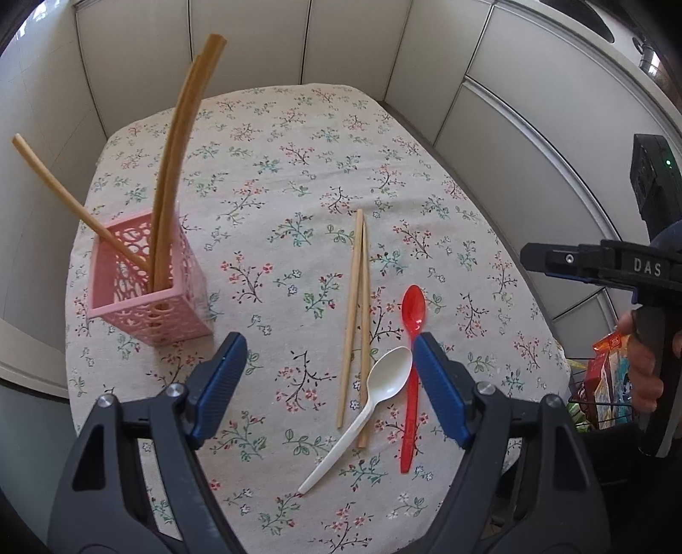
delta depth the surface at (475,218) vs the surface at (186,264)?
0.161 m.
What's the length of the vector from the surface at (186,264) to the surface at (537,374)?
0.393 m.
Distance from camera: which is greater, the surface at (132,221) or the surface at (274,310)?
The surface at (274,310).
